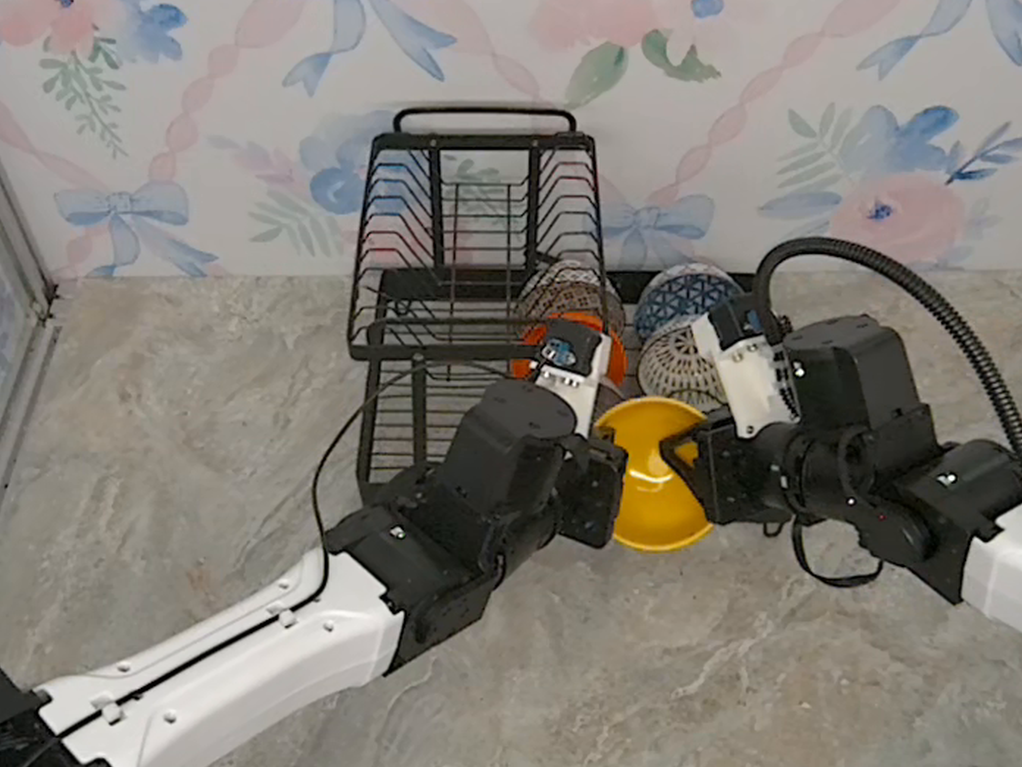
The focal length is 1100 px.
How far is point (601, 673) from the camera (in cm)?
94.1
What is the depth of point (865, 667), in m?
0.947
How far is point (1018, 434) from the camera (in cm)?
55.3
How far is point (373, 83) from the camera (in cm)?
107.2
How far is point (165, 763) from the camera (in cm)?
46.6
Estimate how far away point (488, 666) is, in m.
0.953
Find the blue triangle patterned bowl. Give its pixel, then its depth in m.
(692, 291), 1.155 m
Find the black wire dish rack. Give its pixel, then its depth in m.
(480, 219), 1.205 m
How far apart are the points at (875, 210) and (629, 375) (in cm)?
35.1
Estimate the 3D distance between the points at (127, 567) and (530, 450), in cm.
55.3
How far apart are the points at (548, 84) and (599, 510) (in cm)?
51.8
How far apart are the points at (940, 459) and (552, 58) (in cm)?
60.4
